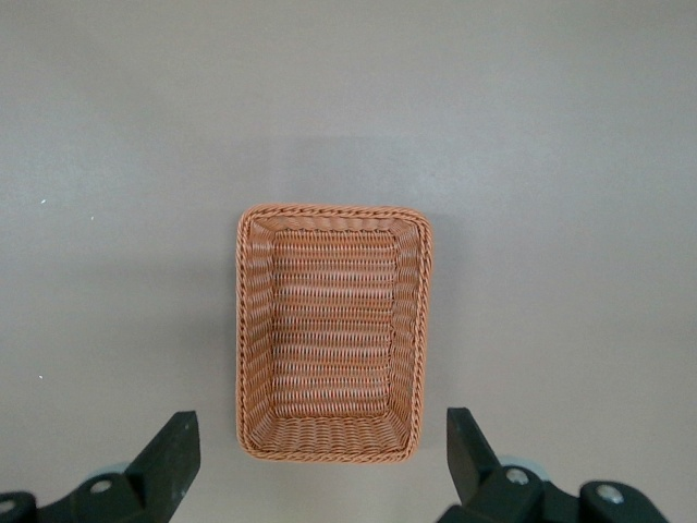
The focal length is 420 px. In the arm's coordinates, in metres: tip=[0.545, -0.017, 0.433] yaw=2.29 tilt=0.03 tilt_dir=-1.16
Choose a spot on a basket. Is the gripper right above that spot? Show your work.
Basket: pixel (332, 278)
Spot straight below the gripper: (348, 273)
Gap right in the image ≈ -0.021 m
Gap up in the image ≈ -0.007 m
Image right, in the arm's axes = (cos(yaw), sin(yaw)) = (cos(2.29), sin(2.29)) = (-0.659, 0.752)
Image up, in the arm's axes = (-sin(yaw), cos(yaw)) = (-0.752, -0.659)
Move = gap right × image right + gap up × image up = -0.021 × (-0.659, 0.752) + (-0.007) × (-0.752, -0.659) = (0.019, -0.011) m
Target = tip + move = (0.545, -0.017) + (0.019, -0.011) = (0.564, -0.028) m
Distance to move = √(0.019² + (-0.011)²) = 0.022 m
Lined up (within 0.02 m)? 0.022 ≥ 0.02, so no
